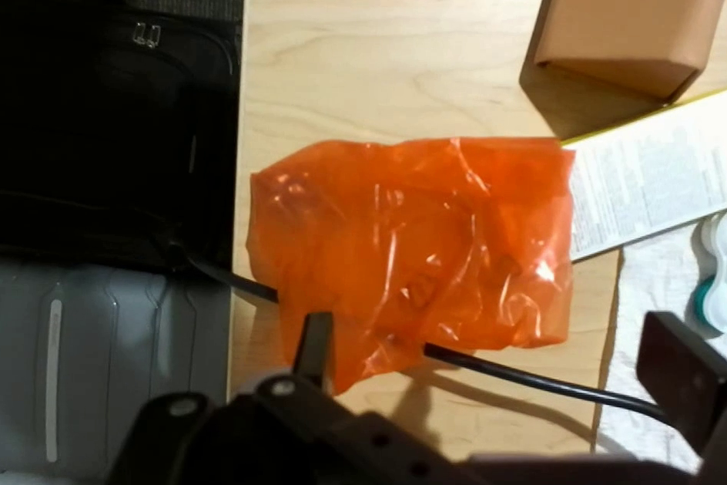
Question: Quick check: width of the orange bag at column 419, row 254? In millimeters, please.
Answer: 97 mm.

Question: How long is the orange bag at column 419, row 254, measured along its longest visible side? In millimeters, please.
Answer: 148 mm.

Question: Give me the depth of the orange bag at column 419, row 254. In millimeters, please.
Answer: 232 mm.

